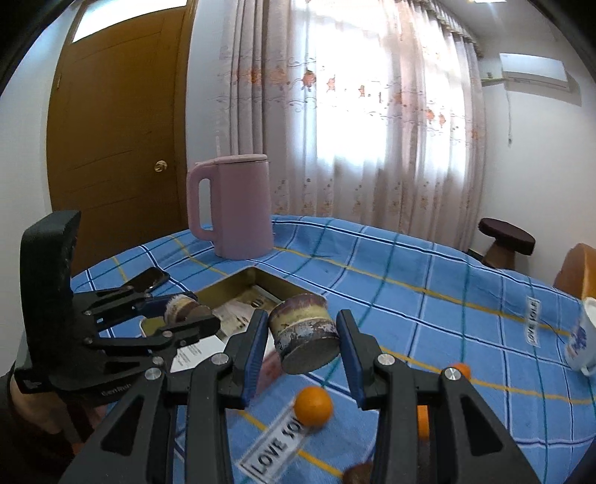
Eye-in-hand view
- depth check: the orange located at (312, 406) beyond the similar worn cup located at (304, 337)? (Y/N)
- Y
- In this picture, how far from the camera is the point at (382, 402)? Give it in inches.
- About 2.5 in.
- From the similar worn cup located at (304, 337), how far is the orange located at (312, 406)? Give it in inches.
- I get 4.5 in.
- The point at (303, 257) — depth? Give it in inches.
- Roughly 18.9 in.
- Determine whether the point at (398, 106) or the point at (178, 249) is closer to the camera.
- Looks like the point at (178, 249).
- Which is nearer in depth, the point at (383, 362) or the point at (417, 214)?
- That would be the point at (383, 362).
